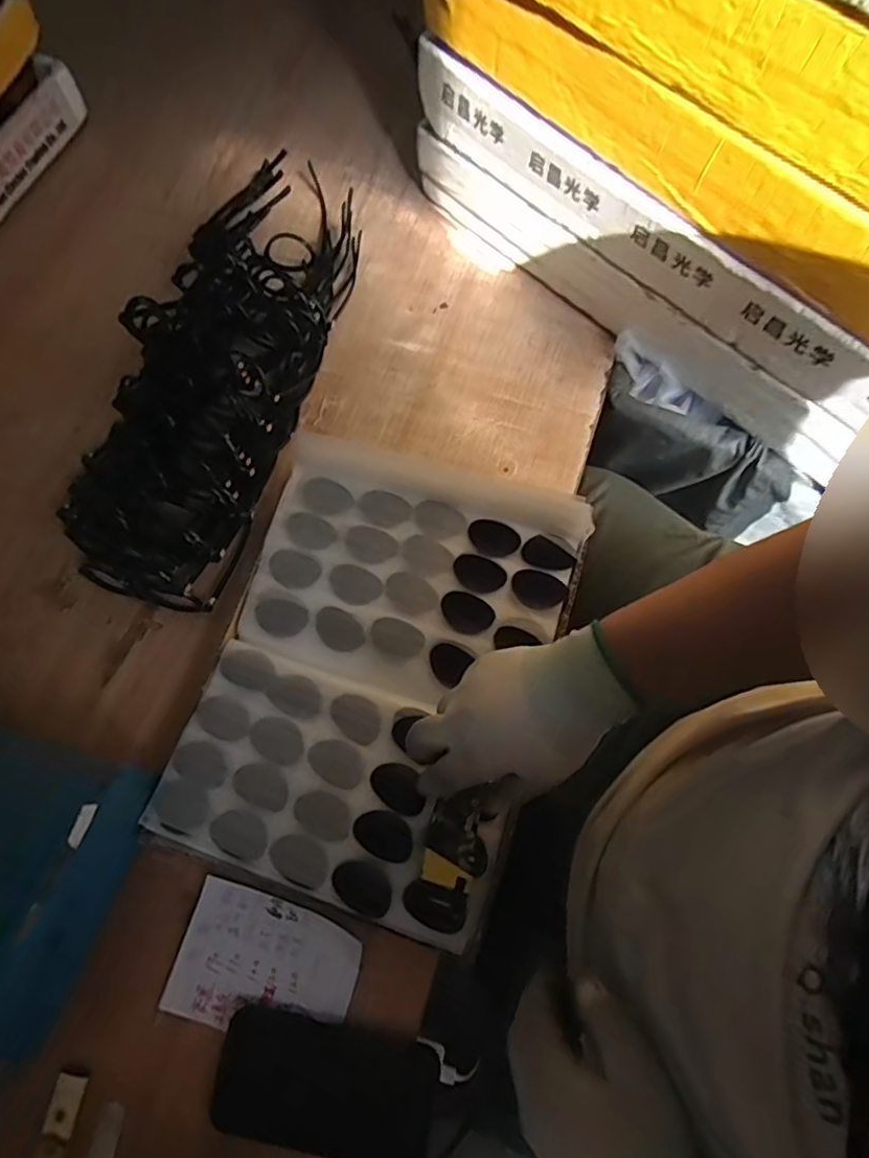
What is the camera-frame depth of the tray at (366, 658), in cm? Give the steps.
Opposite edges: (461, 473), (297, 895)
Actual span across the line of sight ≈ 38.9 cm
Apparent span = √((461 − 297)² + (895 − 473)²) = 453 px
Focal length ≈ 590 px
Distance from the camera = focal length × actual span / apparent span = 590 × 38.9 / 453 = 50.7 cm
